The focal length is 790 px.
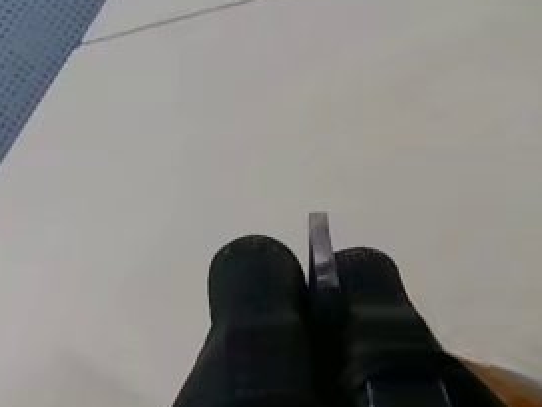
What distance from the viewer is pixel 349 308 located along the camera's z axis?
0.266ft

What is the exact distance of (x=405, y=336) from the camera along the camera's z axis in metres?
0.074

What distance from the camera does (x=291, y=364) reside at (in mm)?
71

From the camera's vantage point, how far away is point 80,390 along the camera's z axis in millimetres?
312

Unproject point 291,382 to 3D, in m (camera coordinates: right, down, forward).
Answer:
(0.002, 0.016, 0.068)

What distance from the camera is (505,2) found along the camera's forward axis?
246 millimetres

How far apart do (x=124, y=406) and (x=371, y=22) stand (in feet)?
0.561

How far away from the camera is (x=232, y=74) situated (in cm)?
38.0

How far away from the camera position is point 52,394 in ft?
1.081

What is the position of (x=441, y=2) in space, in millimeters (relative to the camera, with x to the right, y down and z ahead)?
(58, -69, 275)

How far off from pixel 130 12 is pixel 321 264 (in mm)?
539

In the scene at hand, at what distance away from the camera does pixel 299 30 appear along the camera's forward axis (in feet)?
1.147

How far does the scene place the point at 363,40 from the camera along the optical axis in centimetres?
30.0

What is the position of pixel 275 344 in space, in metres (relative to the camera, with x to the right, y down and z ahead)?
(0.000, 0.013, 0.074)
